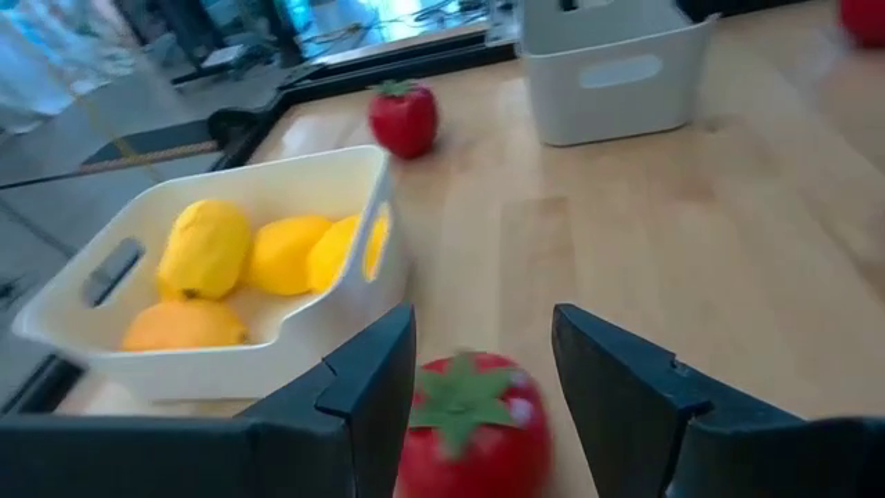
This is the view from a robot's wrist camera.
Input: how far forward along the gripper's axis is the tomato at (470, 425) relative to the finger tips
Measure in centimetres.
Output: 2.6 centimetres ahead.
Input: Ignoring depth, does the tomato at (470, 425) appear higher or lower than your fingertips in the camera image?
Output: The tomato at (470, 425) is lower in the camera image.
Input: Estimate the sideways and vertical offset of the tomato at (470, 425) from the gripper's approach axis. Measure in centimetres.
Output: You'd move 0.2 centimetres left and 5.1 centimetres down.
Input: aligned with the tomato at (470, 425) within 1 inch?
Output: No.
